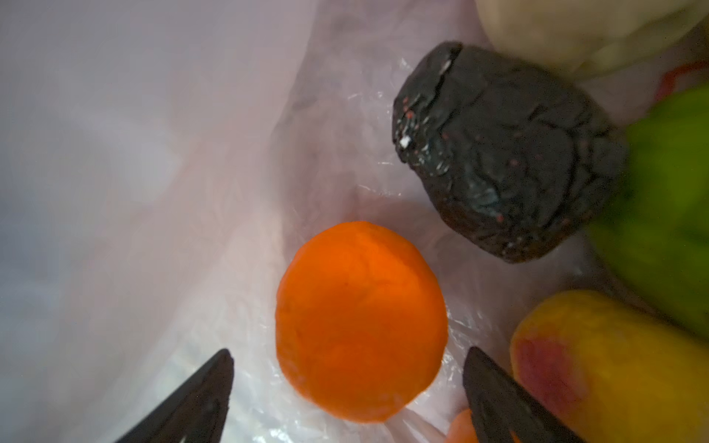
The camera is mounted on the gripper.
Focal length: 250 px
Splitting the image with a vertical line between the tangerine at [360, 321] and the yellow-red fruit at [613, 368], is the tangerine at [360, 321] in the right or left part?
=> left
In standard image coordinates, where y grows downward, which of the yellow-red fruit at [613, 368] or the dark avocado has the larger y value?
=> the yellow-red fruit
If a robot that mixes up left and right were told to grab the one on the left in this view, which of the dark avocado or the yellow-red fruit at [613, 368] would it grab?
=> the yellow-red fruit
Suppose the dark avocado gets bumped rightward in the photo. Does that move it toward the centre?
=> no
